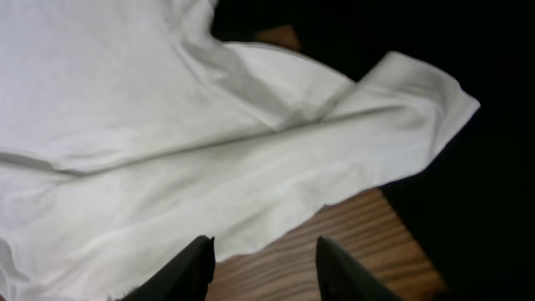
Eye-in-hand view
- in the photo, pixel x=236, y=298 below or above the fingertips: below
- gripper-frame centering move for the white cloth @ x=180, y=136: left by 8 centimetres, then down by 3 centimetres
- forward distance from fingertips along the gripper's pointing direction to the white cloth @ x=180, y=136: 17 centimetres
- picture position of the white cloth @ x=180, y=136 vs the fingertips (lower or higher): higher
